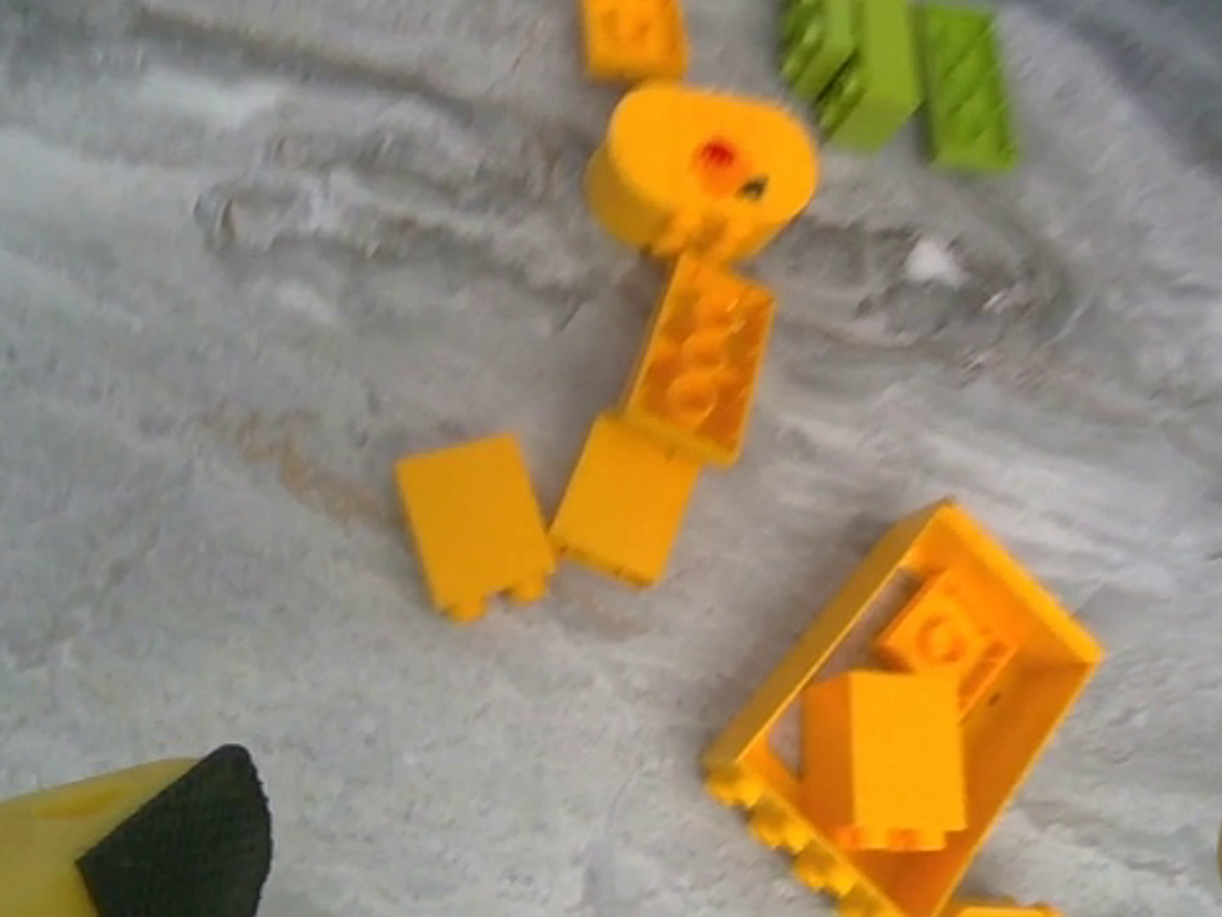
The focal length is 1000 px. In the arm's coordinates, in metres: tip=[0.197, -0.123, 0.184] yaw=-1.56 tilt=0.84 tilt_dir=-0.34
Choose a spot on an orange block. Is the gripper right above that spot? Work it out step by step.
Orange block: at (879, 729)
Spot straight below the gripper: (483, 790)
Error right in the image ≈ 0.094 m
Error up in the image ≈ 0.015 m
Image right, in the arm's axes = (cos(yaw), sin(yaw)) = (cos(-1.56), sin(-1.56)) = (0.011, -1.000)
Image up, in the arm's axes = (-sin(yaw), cos(yaw)) = (1.000, 0.011)
Move = error right * image right + error up * image up = 0.094 * (0.011, -1.000) + 0.015 * (1.000, 0.011) = (0.016, -0.094) m
Goal = tip + move = (0.197, -0.123) + (0.016, -0.094) = (0.213, -0.217) m
Distance to move = sqrt(0.016^2 + (-0.094)^2) = 0.095 m
Lined up (within 0.02 m)? 0.095 >= 0.02, so no
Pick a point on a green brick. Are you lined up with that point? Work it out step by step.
Green brick: at (966, 108)
Spot straight below the gripper: (483, 790)
Error right in the image ≈ 0.148 m
Error up in the image ≈ 0.226 m
Image right, in the arm's axes = (cos(yaw), sin(yaw)) = (cos(-1.56), sin(-1.56)) = (0.011, -1.000)
Image up, in the arm's axes = (-sin(yaw), cos(yaw)) = (1.000, 0.011)
Move = error right * image right + error up * image up = 0.148 * (0.011, -1.000) + 0.226 * (1.000, 0.011) = (0.228, -0.146) m
Goal = tip + move = (0.197, -0.123) + (0.228, -0.146) = (0.425, -0.269) m
Distance to move = sqrt(0.228^2 + (-0.146)^2) = 0.271 m
Lined up (within 0.02 m)? 0.271 >= 0.02, so no
